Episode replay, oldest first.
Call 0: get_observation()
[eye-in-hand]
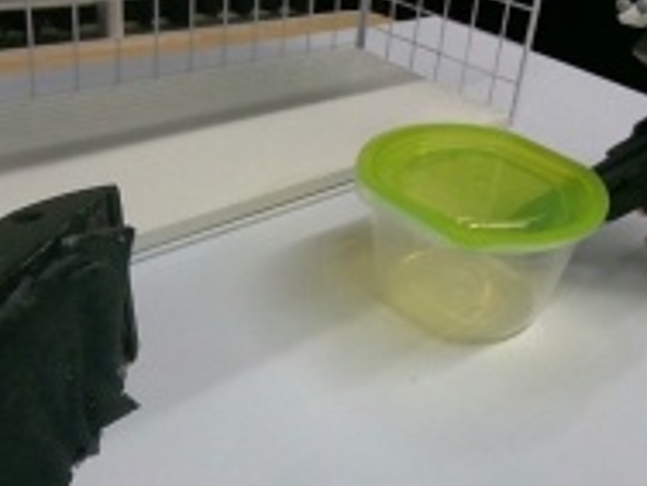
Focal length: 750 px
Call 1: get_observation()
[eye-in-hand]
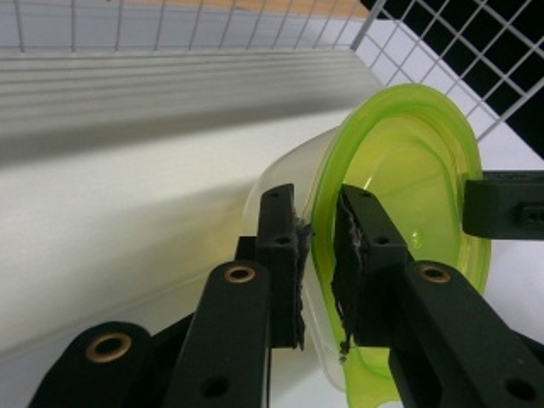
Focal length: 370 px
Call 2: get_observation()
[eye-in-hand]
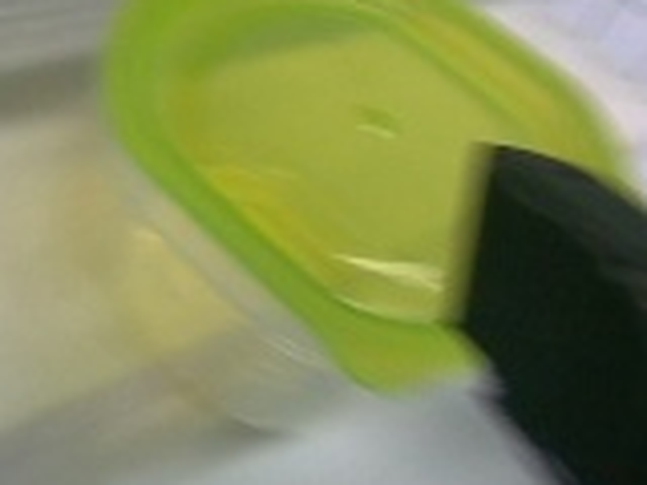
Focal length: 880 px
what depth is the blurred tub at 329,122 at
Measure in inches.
7.0 inches.
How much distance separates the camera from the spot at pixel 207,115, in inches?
6.4 inches.
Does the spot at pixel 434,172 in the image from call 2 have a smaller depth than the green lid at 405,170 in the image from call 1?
No.
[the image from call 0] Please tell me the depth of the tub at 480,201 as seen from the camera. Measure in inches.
13.9 inches.
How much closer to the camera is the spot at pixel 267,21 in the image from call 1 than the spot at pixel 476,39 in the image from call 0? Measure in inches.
13.9 inches.
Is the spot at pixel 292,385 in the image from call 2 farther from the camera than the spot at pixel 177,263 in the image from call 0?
No.
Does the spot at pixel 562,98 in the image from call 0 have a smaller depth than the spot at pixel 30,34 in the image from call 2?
No.
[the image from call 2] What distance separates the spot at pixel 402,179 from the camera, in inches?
7.1 inches.
